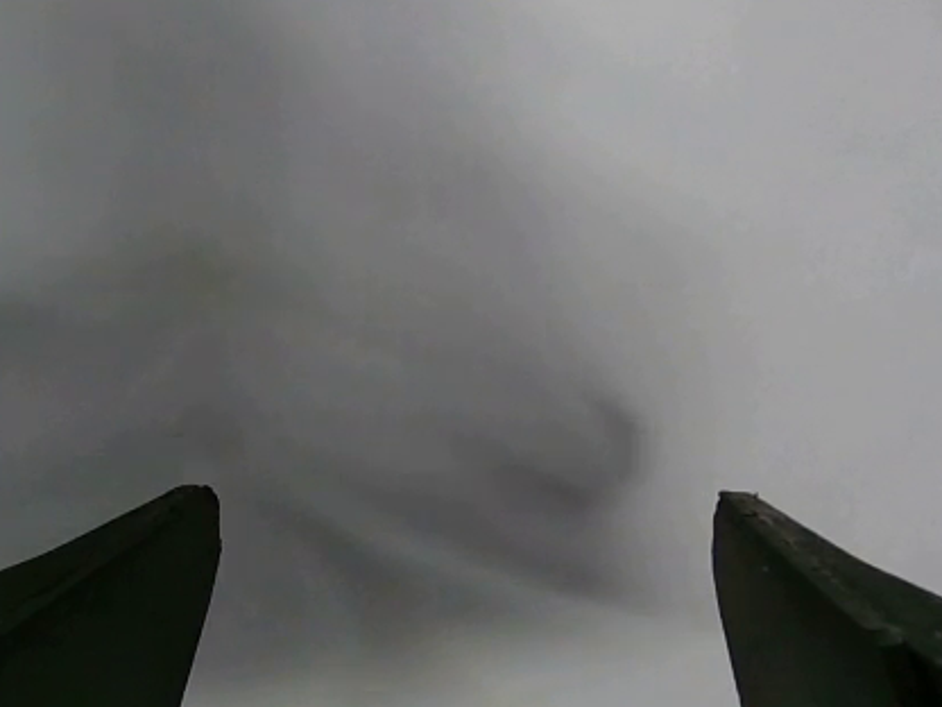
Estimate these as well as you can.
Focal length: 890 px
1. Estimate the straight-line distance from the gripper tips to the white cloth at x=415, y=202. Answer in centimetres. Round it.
about 5 cm
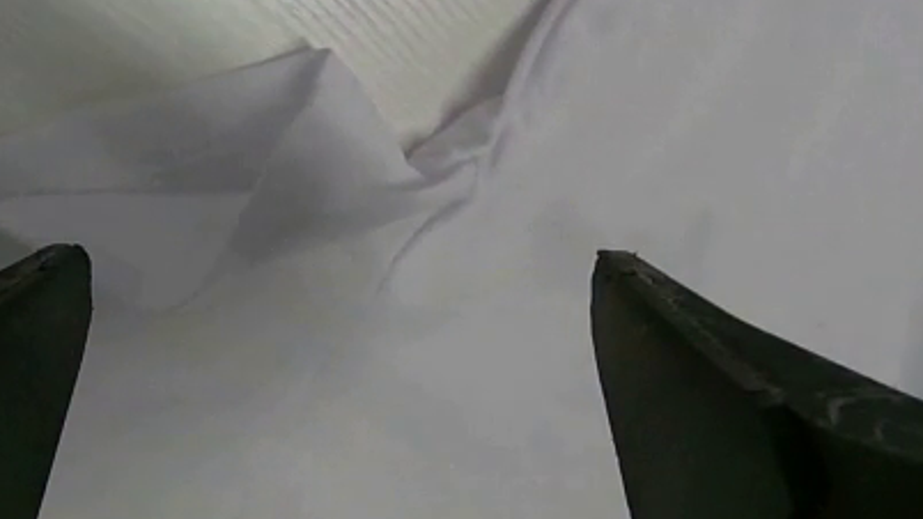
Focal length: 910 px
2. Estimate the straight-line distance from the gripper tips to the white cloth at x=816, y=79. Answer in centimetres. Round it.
about 19 cm
